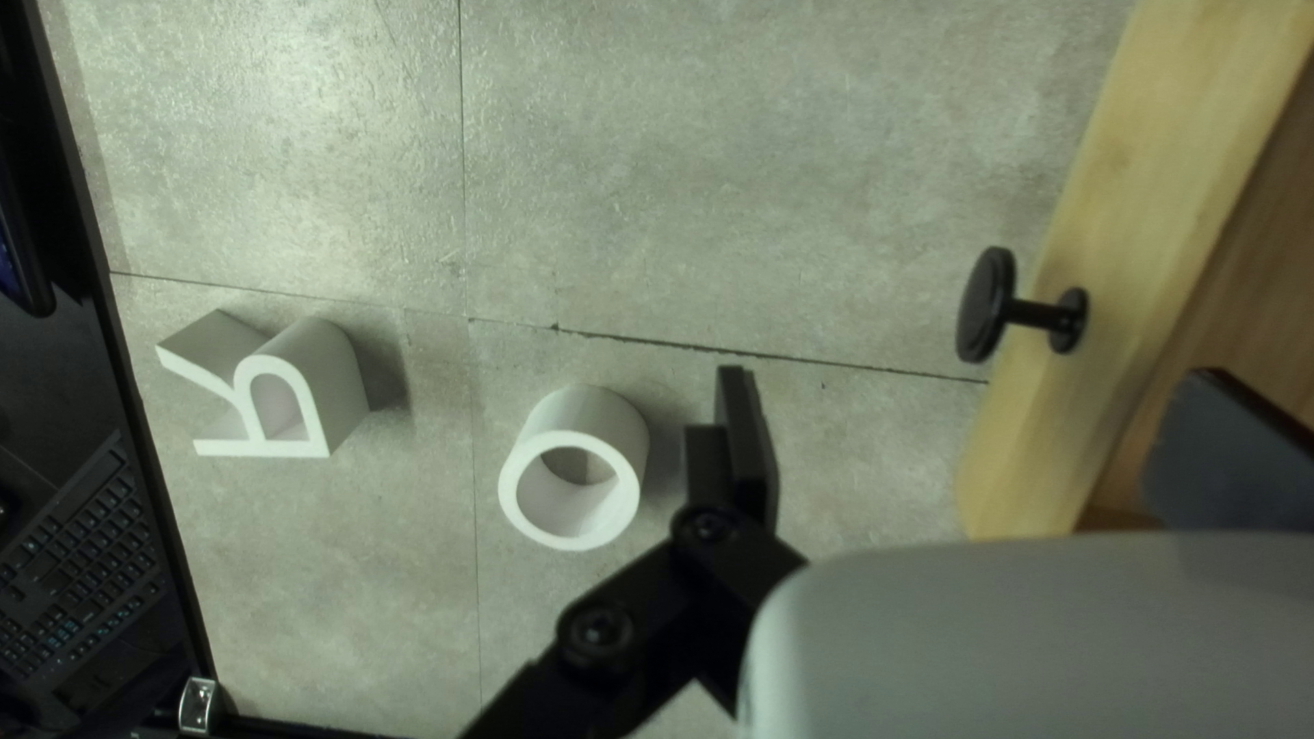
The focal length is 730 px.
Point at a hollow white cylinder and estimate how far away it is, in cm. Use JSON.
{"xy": [572, 516], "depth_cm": 34.6}
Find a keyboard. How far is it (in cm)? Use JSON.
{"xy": [84, 581], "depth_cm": 67.7}
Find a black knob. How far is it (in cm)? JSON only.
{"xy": [992, 308], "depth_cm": 17.8}
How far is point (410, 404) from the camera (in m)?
0.355
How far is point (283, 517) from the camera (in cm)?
39.7
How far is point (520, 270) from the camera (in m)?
0.317
